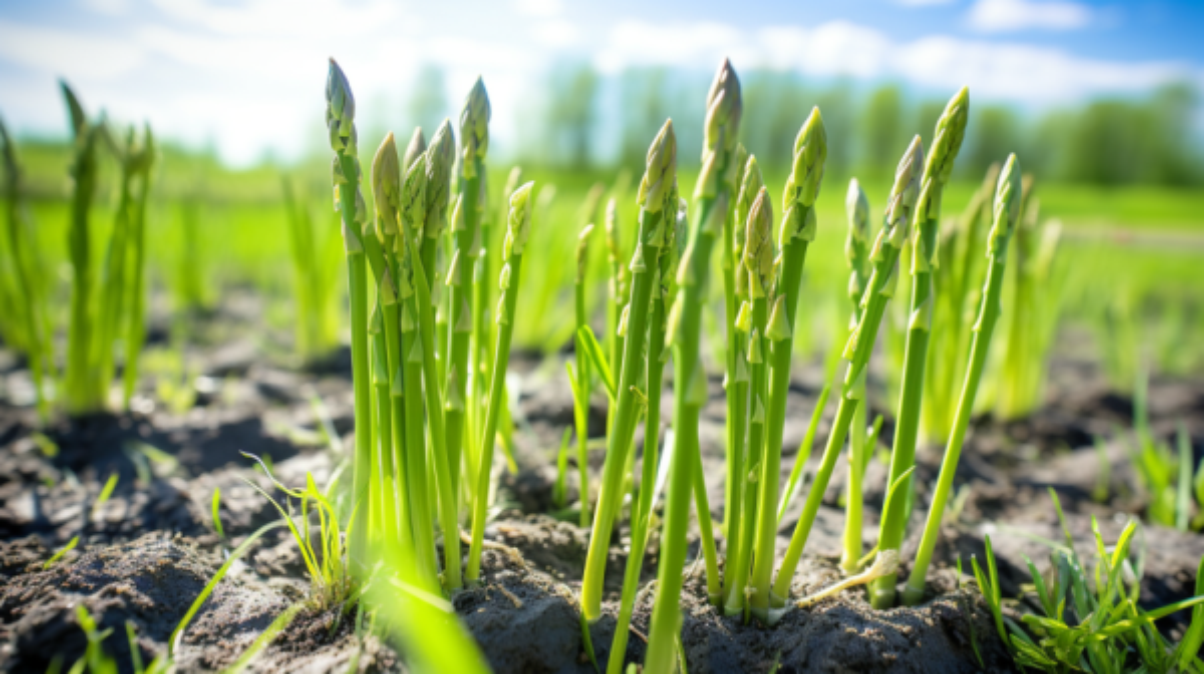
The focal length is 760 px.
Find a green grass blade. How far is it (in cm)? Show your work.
Position in the image: (213, 584)
Endpoints: (167, 650), (271, 522)
Span in the image = √((271 - 167)² + (650 - 522)²) = 165 px
Physical span ≈ 6.2 cm
Depth = focal length · physical span / span in the image = 760 · 6.2 / 165 = 28.6 cm
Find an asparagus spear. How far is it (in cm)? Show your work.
Position in the image: (918, 329)
Endpoints: (881, 606), (962, 89)
Span in the image = √((962 - 881)² + (606 - 89)²) = 523 px
Physical span ≈ 21.2 cm
Depth = focal length · physical span / span in the image = 760 · 21.2 / 523 = 30.8 cm
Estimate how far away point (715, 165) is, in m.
0.24
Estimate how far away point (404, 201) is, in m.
0.29
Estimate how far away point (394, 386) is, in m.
0.29
